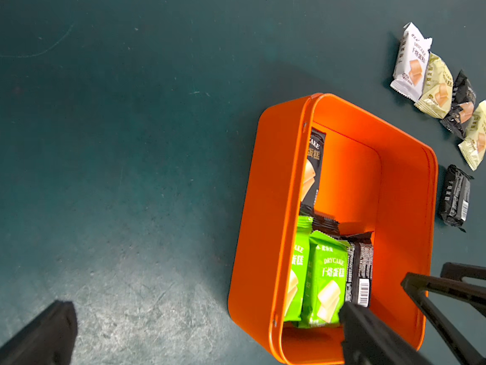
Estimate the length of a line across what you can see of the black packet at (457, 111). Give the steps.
Physical size ≈ 7.2 cm
Edges: (451, 131), (469, 81)
Size in pixels = √((469 − 451)² + (131 − 81)²) = 53 px
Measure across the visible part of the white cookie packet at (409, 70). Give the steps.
Physical size ≈ 8.2 cm
Edges: (404, 96), (419, 31)
Size in pixels = √((419 − 404)² + (96 − 31)²) = 67 px
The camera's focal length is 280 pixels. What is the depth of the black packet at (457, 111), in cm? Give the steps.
Distance = focal length × physical size ÷ size in pixels = 280 × 7.2 ÷ 53 = 38.0 cm
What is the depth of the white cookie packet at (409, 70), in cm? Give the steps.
Distance = focal length × physical size ÷ size in pixels = 280 × 8.2 ÷ 67 = 34.3 cm
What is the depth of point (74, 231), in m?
0.177
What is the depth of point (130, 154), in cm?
19.5
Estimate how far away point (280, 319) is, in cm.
18.3
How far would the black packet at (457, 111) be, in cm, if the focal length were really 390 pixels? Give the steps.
Distance = focal length × physical size ÷ size in pixels = 390 × 7.2 ÷ 53 = 53.0 cm
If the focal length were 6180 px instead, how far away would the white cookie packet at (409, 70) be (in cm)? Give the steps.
Distance = focal length × physical size ÷ size in pixels = 6180 × 8.2 ÷ 67 = 756.4 cm
